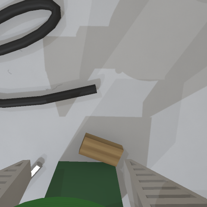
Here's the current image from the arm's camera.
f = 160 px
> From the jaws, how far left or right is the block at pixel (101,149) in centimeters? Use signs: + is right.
1.7
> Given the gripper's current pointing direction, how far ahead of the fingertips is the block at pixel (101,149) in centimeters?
2.6
